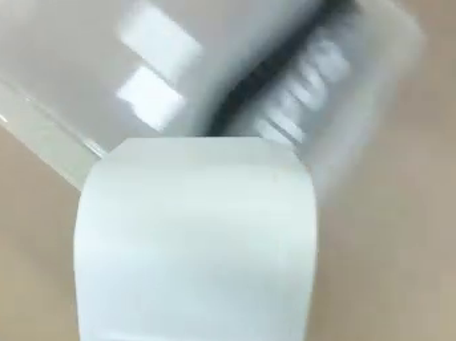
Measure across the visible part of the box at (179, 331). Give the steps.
True span: about 4.4 cm
Opposite edges: (80, 331), (305, 331)
Span in the image = 305 - 80 = 225 px
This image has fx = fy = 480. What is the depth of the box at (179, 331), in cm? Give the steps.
Distance = focal length * true span / span in the image = 480 * 4.4 / 225 = 9.4 cm
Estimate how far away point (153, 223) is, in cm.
8.6
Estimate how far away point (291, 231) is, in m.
0.083
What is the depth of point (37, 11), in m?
0.349
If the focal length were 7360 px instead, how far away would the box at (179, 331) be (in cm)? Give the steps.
Distance = focal length * true span / span in the image = 7360 * 4.4 / 225 = 143.9 cm
